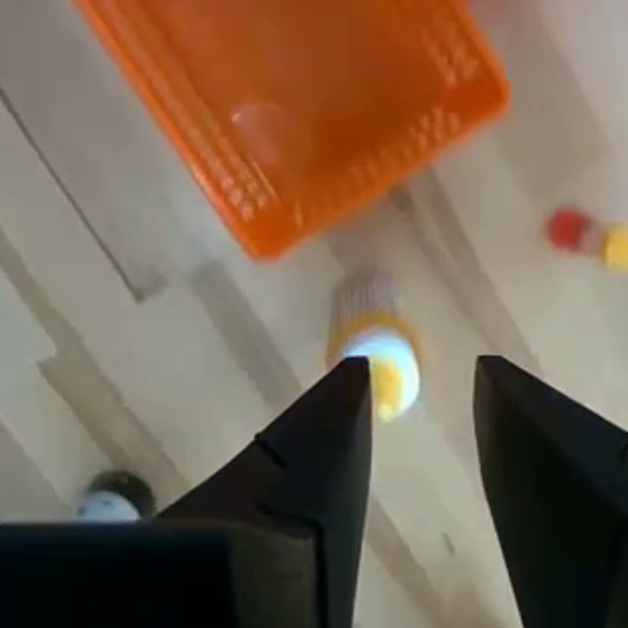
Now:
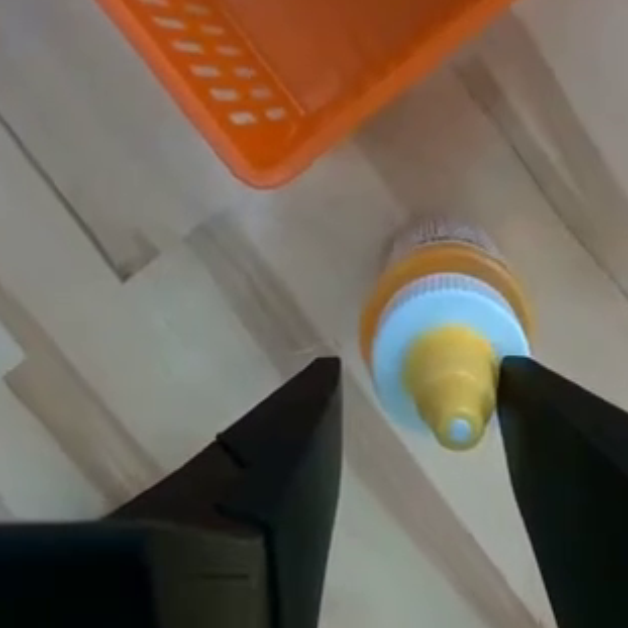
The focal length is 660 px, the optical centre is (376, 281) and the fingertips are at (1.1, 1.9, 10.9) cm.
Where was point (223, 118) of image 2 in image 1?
[238, 212]
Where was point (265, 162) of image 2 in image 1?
[267, 246]
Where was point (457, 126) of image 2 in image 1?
[384, 222]
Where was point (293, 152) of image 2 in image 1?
[286, 243]
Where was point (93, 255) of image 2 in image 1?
[118, 281]
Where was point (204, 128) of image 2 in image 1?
[224, 216]
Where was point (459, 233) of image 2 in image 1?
[381, 293]
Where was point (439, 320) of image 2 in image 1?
[379, 357]
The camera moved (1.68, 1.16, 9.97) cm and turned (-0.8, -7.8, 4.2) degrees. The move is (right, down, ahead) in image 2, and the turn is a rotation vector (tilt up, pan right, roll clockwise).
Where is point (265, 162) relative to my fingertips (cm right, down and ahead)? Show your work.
In image 1: (267, 246)
Lens distortion: small
Corrected for the turn = (267, 246) rotated by (0.8, 7.8, -4.2) degrees = (355, 242)
Parallax in x = 355 - 265 = 90 px
Pixels from centre = 355 - 376 = -21 px
Depth = (focal length * move right - pixels from centre * move ahead) / parallax = (660 * 1.68 - (-21) * 9.97) / 90 = (1108.8 - (-209.37)) / 90 = 1318.17 / 90 = 14.6 cm
Right of the camera = (x - centre x) * depth / focal length = (265 - 376) * 14.6 / 660 = -2.5 cm
Down from the camera = (y - centre y) * depth / focal length = (162 - 281) * 14.6 / 660 = -2.6 cm
Offset = (right, down, depth) - fingertips = (-2.5, -2.6, 14.6) - (1.1, 1.9, 10.9) = (-3.6, -4.5, 3.7) cm
Would closing now pinch that exact spot? no
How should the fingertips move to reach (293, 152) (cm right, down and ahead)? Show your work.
In image 1: (286, 243)
Lens distortion: small
Corrected for the turn = (286, 243) rotated by (0.8, 7.8, -4.2) degrees = (373, 238)
Parallax in y = 238 - 152 = 86 px
Pixels from centre = 238 - 281 = -43 px
Depth = (focal length * move down - pixels from centre * move ahead) / parallax = (660 * 1.16 - (-43) * 9.97) / 86 = (765.6 - (-428.71)) / 86 = 1194.31 / 86 = 13.9 cm
Right of the camera = (x - centre x) * depth / focal length = (293 - 376) * 13.9 / 660 = -1.7 cm
Down from the camera = (y - centre y) * depth / focal length = (152 - 281) * 13.9 / 660 = -2.7 cm
Offset = (right, down, depth) - fingertips = (-1.7, -2.7, 13.9) - (1.1, 1.9, 10.9) = (-2.8, -4.6, 3.0) cm
Would closing now pinch that exact spot? no
